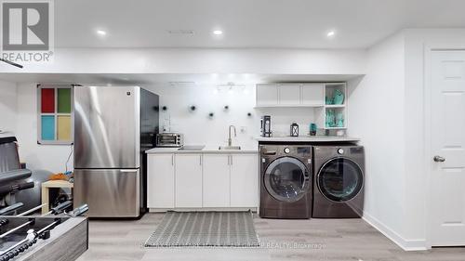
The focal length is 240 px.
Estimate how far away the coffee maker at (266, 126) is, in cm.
391.8
